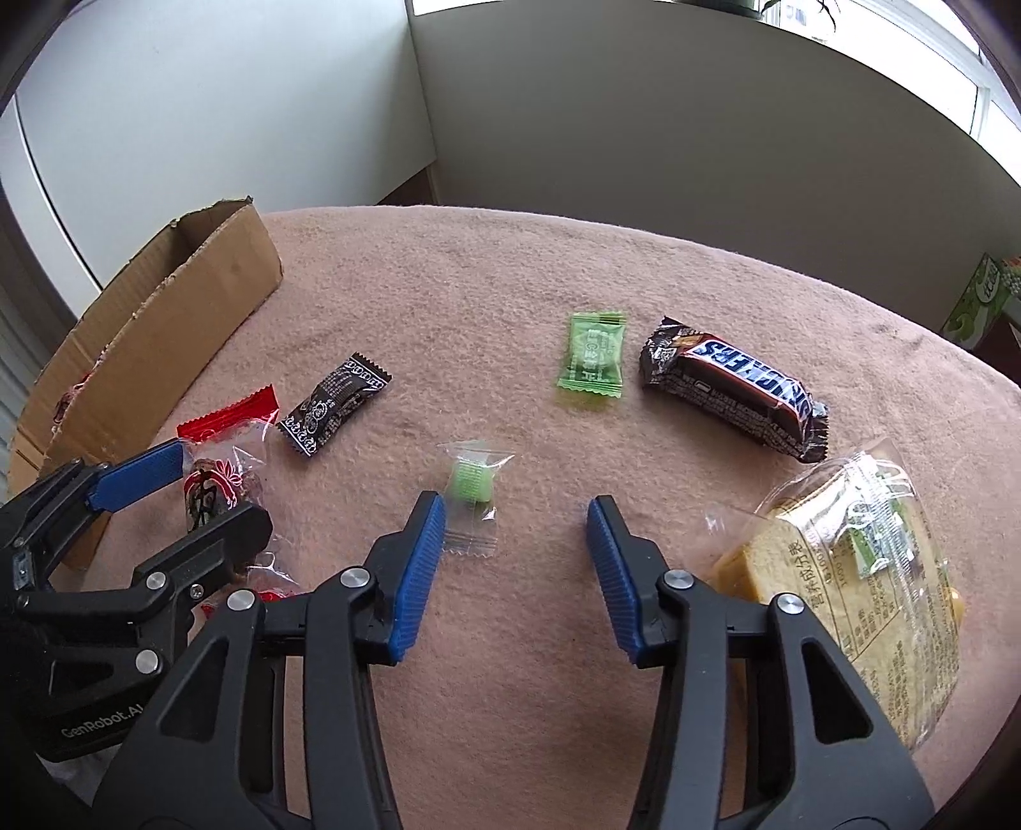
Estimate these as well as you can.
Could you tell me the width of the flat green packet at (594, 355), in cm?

Around 2.3 cm, I'd say.

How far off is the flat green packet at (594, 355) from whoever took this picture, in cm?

Depth: 15.7 cm.

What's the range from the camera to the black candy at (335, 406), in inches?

6.0 in from the camera.

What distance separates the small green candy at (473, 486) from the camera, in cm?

Roughly 13.5 cm.

